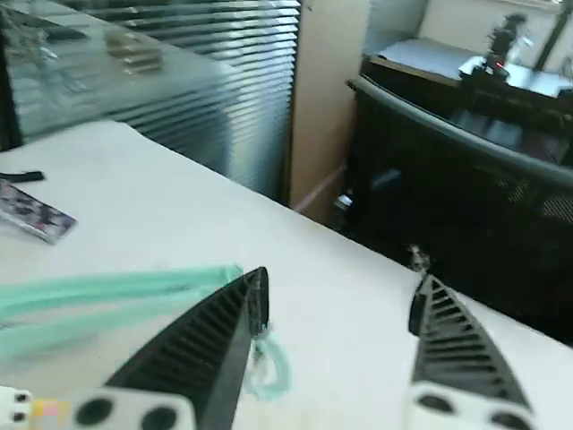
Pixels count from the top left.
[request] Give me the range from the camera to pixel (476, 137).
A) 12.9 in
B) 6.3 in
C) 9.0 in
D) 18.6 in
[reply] D
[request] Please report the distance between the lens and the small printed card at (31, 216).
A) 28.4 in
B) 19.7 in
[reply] B
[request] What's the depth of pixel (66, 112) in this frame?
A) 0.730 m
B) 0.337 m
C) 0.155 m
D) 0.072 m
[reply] A
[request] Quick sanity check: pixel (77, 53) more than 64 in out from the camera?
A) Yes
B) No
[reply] B
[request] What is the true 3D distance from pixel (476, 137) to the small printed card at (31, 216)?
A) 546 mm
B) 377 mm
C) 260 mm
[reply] A
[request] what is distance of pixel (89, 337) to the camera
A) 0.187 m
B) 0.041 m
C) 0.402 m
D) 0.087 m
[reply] C
